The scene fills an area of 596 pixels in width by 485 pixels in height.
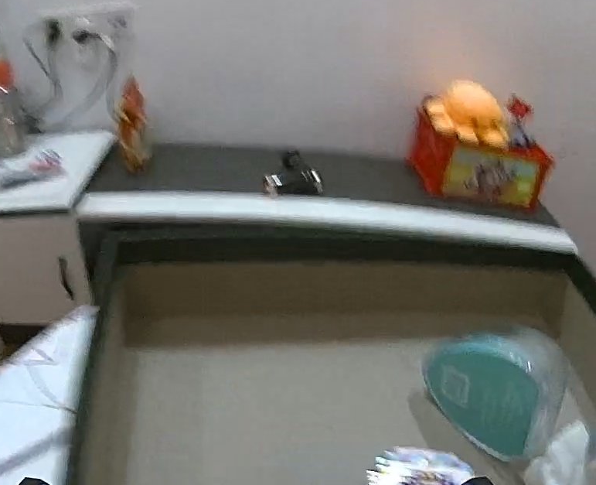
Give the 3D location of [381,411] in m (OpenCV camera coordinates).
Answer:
(0.043, 0.082, 0.223)

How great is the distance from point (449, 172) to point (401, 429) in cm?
99.6

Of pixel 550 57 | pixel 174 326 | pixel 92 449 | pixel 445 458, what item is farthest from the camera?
pixel 550 57

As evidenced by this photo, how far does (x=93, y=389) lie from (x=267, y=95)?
1.125 meters

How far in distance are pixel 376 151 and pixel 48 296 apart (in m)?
0.938

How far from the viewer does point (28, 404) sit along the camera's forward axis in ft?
0.660

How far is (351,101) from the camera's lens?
4.039 feet

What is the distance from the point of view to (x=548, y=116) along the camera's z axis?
4.153 feet

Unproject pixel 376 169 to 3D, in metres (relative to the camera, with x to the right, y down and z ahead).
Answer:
(0.204, -0.196, 1.233)

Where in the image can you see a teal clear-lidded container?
(486,391)

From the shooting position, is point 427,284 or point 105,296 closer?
point 105,296

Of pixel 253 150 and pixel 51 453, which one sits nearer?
pixel 51 453

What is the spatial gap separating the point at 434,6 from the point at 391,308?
109.2 centimetres

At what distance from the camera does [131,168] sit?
3.603 ft

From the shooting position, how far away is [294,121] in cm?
124.8

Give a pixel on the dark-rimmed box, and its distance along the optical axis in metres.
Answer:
[86, 423], 0.153 metres

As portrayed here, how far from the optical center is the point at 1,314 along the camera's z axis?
1047mm

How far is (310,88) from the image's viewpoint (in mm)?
1202

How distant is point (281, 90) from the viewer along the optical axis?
119.9 centimetres
